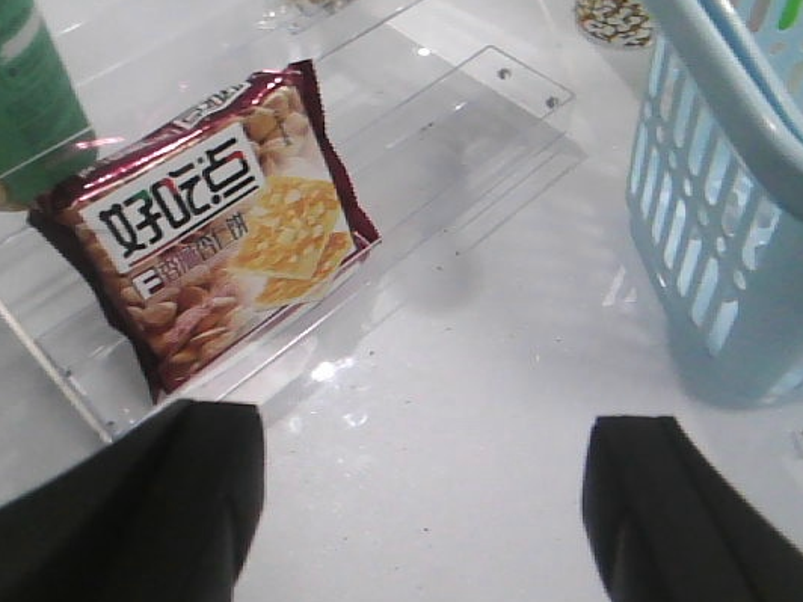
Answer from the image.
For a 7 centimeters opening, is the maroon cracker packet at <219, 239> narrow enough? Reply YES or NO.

NO

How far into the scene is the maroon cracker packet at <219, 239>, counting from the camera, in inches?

Maybe 14.0 inches.

